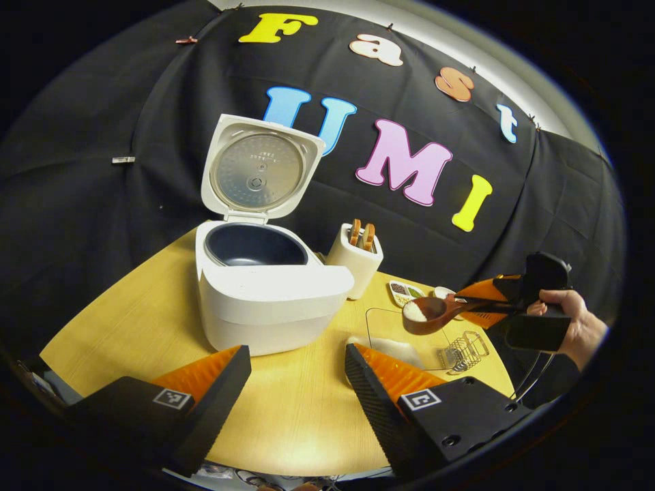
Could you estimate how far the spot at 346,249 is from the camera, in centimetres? 54.6 centimetres
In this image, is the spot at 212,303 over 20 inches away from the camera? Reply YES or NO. NO
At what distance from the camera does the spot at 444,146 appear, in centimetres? 71.7 centimetres
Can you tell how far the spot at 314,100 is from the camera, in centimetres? 63.0 centimetres
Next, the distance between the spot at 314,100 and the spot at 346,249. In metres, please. 0.621 metres
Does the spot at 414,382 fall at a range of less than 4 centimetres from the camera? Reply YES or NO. NO
